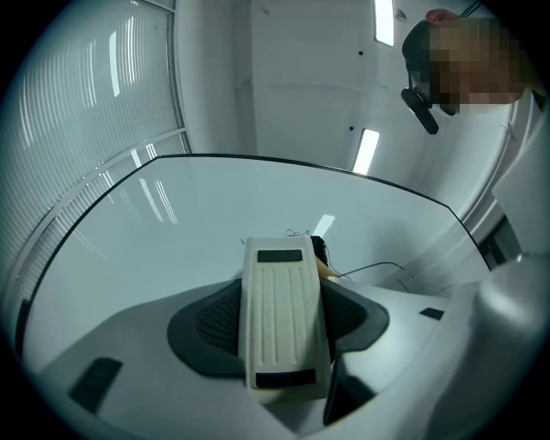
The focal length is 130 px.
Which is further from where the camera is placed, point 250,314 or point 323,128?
point 323,128

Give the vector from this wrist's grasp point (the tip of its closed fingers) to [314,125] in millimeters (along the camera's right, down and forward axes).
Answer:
(480, -1297, 1360)

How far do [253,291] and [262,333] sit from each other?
0.092 ft

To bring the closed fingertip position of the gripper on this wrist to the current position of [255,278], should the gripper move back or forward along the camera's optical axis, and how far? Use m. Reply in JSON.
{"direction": "back", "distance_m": 0.025}

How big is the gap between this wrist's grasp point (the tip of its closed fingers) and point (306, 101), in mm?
1961

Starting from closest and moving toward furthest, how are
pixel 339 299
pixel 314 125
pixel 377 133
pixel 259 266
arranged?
1. pixel 339 299
2. pixel 259 266
3. pixel 377 133
4. pixel 314 125

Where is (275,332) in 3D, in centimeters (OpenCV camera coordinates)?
(-0.1, 7.1, 6.5)

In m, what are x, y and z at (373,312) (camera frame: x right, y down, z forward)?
(0.046, 0.046, 0.046)

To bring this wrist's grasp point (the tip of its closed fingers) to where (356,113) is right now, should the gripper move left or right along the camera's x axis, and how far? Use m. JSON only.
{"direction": "right", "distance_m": 1.006}

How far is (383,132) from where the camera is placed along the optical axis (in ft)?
4.247

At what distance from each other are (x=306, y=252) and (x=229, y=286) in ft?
0.196

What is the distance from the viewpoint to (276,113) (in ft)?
4.740

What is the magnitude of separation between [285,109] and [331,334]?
200.5 centimetres

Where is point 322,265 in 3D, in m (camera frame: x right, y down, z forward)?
(0.035, 0.037, 0.094)

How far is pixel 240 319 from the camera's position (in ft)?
0.233

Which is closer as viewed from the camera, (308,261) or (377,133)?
(308,261)

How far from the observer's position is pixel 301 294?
0.078 m

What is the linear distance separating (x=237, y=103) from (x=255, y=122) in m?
0.383

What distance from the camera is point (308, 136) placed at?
1586mm

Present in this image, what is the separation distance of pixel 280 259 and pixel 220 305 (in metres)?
0.050

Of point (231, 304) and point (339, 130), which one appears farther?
point (339, 130)

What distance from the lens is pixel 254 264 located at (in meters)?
0.091

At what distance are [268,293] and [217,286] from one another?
0.033m

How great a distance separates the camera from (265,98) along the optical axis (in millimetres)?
1332

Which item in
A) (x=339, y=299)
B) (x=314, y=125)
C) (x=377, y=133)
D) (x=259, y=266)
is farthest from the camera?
(x=314, y=125)

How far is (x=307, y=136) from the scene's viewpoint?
1.593 metres

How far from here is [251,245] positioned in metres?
0.097
